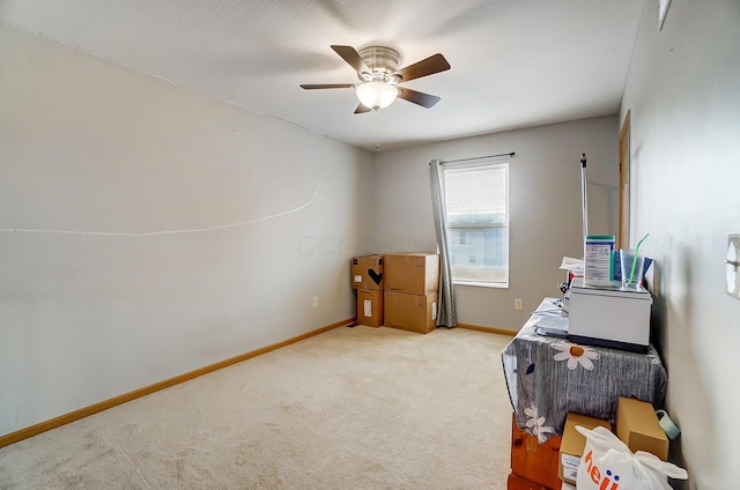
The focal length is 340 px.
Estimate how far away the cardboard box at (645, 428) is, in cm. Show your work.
Edges: (619, 397), (666, 460)
Physical size ≈ 23.0 cm
Size in pixels = √((666 - 619)² + (460 - 397)²) = 79 px
Depth = focal length · physical size / size in pixels = 340 · 23.0 / 79 = 99.0 cm
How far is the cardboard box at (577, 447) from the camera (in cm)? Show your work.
Edges: (589, 416), (573, 485)
Physical size ≈ 22.5 cm
Size in pixels = √((589 - 573)² + (485 - 416)²) = 71 px
Depth = focal length · physical size / size in pixels = 340 · 22.5 / 71 = 107.7 cm
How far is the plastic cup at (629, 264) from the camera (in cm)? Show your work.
Edges: (632, 249), (632, 287)
Physical size ≈ 15.8 cm
Size in pixels = 287 - 249 = 38 px
Depth = focal length · physical size / size in pixels = 340 · 15.8 / 38 = 141.4 cm
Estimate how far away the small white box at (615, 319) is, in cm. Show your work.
Edges: (568, 315), (650, 315)
Physical size ≈ 30.9 cm
Size in pixels = 650 - 568 = 82 px
Depth = focal length · physical size / size in pixels = 340 · 30.9 / 82 = 128.1 cm
